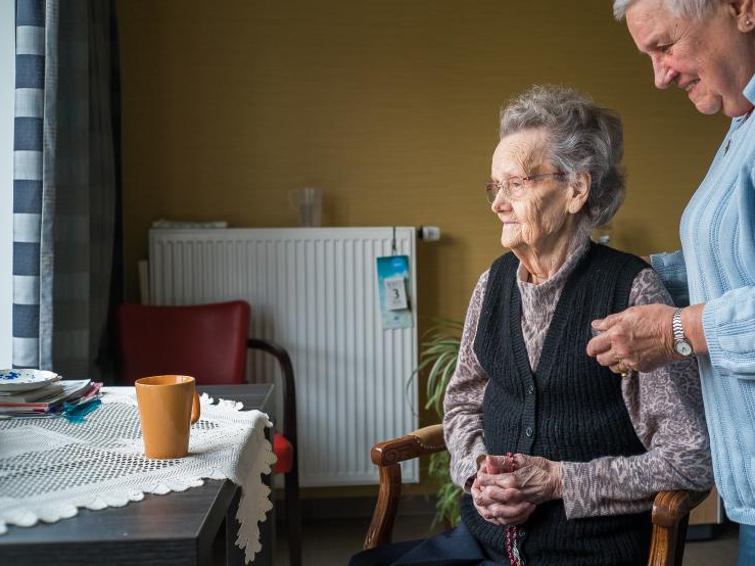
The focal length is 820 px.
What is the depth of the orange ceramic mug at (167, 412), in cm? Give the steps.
Edges: (167, 374), (167, 459)
True size ≈ 12.2 cm
Size in pixels = 459 − 374 = 85 px
Depth = focal length × true size ÷ size in pixels = 820 × 12.2 ÷ 85 = 117.7 cm
